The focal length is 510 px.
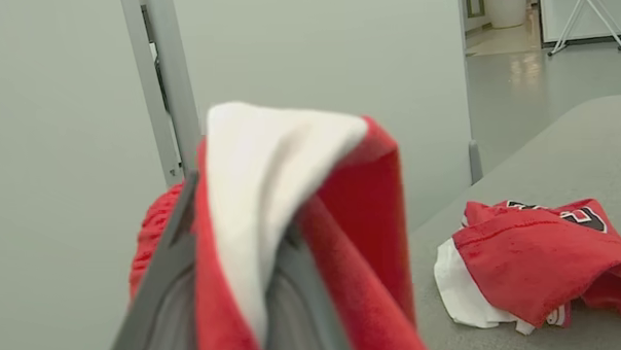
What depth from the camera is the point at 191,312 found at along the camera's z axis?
0.07 metres

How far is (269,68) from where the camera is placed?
2.794 ft

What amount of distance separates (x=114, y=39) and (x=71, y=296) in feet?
1.11

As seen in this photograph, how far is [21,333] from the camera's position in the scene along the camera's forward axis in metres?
0.56

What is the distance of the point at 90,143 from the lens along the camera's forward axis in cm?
60.8

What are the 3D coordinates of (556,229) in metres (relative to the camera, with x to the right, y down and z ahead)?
(0.214, 0.047, 0.490)

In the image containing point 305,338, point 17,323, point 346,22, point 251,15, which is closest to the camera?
point 305,338

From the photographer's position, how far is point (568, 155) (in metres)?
0.90

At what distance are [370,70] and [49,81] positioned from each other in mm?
693

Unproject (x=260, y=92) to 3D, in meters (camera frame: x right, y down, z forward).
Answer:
(-0.082, -0.138, 0.838)

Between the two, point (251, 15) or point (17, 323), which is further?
point (251, 15)

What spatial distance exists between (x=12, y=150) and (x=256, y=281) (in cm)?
56.6

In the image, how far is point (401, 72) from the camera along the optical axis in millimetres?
1182

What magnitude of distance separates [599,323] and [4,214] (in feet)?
2.00

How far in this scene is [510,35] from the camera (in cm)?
468.3

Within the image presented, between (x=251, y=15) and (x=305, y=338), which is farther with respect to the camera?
(x=251, y=15)

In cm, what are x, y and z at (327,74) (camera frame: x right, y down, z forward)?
(3.2, -19.1, 97.6)

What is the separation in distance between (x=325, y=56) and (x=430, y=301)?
534mm

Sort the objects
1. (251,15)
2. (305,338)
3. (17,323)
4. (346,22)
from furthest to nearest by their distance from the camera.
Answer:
(346,22), (251,15), (17,323), (305,338)

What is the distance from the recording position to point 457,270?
57.7 centimetres

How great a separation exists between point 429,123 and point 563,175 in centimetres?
50.0

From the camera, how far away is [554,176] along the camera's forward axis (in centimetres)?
83.2
